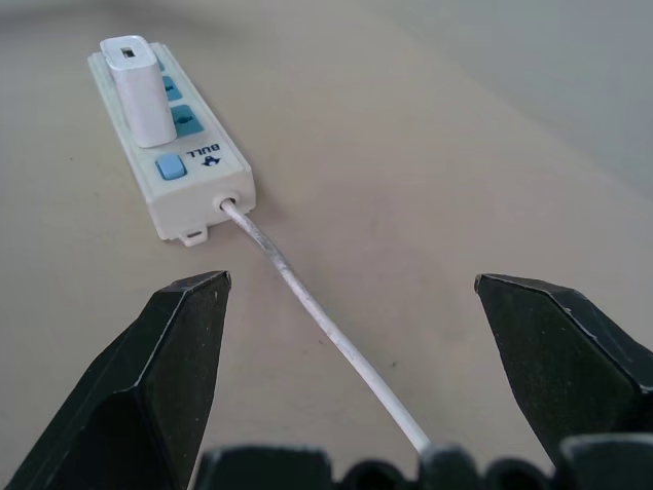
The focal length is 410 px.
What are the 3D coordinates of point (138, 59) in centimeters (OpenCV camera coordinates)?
(-9.7, -9.6, 20.6)

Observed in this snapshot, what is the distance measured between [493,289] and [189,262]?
181 millimetres

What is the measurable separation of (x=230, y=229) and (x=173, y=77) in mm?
122

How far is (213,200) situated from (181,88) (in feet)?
0.330

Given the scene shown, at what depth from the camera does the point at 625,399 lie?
2.32 inches

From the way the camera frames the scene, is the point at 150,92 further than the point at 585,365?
Yes

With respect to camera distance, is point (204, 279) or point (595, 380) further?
point (204, 279)

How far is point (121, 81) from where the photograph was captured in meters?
0.203

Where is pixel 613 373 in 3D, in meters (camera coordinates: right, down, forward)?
(0.043, 0.019, 0.061)

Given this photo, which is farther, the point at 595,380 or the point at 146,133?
the point at 146,133

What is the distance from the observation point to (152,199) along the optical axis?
0.208 meters

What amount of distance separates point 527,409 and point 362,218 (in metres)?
0.194

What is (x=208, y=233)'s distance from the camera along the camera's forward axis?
0.817 ft

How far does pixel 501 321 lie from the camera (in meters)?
0.093

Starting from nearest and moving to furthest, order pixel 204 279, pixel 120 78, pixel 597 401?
pixel 597 401, pixel 204 279, pixel 120 78

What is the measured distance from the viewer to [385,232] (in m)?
0.261

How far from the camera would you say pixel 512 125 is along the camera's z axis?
1.166ft

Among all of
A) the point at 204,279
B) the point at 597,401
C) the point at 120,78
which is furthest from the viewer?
the point at 120,78

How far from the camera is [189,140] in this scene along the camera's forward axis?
24.0cm

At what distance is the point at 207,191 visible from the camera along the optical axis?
8.79 inches

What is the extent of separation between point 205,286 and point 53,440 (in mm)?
38

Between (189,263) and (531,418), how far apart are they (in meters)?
0.196

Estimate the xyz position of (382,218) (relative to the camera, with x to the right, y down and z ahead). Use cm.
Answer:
(3.7, -1.8, 27.0)
